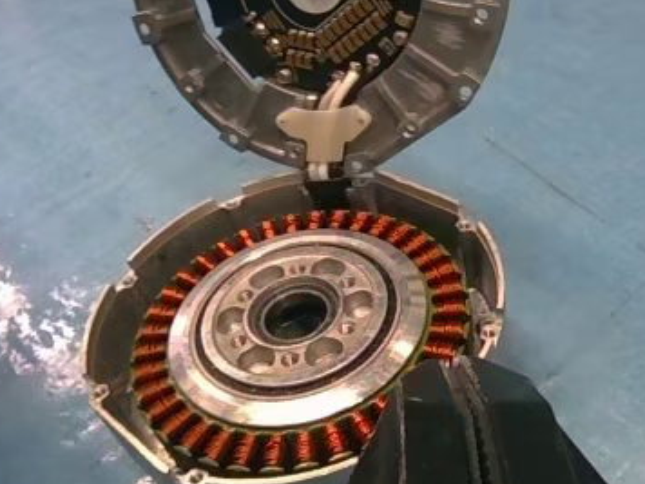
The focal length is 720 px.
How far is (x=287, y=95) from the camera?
0.19 meters

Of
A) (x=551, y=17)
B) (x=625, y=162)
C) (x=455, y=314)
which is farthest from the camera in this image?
(x=551, y=17)

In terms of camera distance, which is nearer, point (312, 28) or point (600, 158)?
point (312, 28)

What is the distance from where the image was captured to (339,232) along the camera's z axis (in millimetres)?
185

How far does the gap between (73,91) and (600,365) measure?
27.0 cm

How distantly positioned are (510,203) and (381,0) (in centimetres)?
7.7

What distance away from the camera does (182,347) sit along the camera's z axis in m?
0.17

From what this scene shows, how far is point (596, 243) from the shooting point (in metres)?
0.20

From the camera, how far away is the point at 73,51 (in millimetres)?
373

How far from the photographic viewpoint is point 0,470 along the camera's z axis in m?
0.19

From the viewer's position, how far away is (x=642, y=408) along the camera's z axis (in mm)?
159

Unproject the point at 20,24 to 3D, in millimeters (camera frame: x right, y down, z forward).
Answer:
(-166, -119, 414)

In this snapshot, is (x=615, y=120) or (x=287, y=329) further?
(x=615, y=120)

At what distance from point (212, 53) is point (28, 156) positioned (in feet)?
0.49

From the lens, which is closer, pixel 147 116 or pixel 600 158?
pixel 600 158

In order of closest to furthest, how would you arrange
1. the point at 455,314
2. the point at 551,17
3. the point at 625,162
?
the point at 455,314
the point at 625,162
the point at 551,17

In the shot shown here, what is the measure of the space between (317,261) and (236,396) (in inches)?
1.61

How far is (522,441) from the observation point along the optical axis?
0.07 meters

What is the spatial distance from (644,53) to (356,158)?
0.14m

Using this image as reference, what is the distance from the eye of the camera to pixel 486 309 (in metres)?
0.16

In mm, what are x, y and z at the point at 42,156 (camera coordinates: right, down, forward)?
(-115, -35, 305)

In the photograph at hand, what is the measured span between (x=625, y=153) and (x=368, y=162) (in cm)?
9.2

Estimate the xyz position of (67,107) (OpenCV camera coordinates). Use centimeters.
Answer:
(-11.3, -5.9, 33.1)
